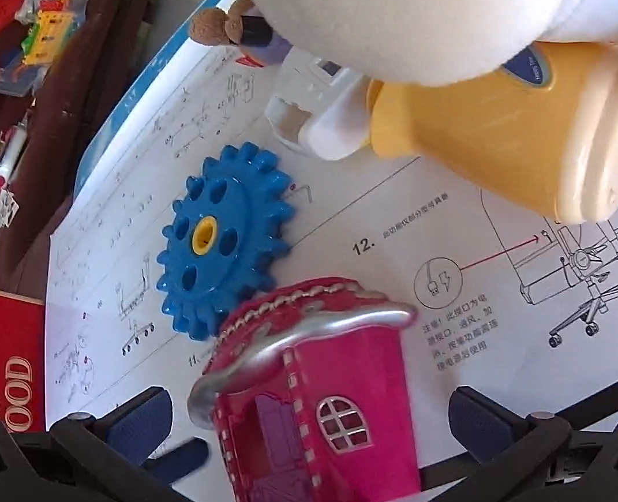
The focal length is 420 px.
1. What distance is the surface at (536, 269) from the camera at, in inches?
5.7 inches
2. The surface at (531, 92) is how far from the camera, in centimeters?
10.7 centimeters
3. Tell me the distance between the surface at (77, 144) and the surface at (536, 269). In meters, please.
1.653 meters
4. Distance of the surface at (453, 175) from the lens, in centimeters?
18.0 centimeters
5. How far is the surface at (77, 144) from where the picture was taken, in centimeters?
143.1 centimeters
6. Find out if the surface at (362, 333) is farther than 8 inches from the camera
No
